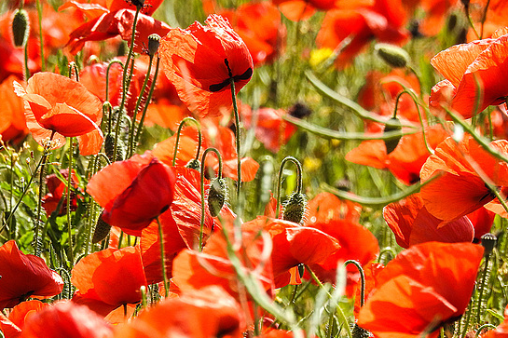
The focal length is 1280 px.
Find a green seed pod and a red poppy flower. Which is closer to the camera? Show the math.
Green seed pod: at (20, 28), depth ≈ 76.6 cm
Red poppy flower: at (419, 293), depth ≈ 52.9 cm
Comparison: 52.9 < 76.6
Answer: red poppy flower
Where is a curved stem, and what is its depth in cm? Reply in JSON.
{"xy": [36, 2], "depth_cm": 80.9}
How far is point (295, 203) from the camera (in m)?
0.638
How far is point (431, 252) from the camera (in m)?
0.532
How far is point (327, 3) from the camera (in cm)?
101.7
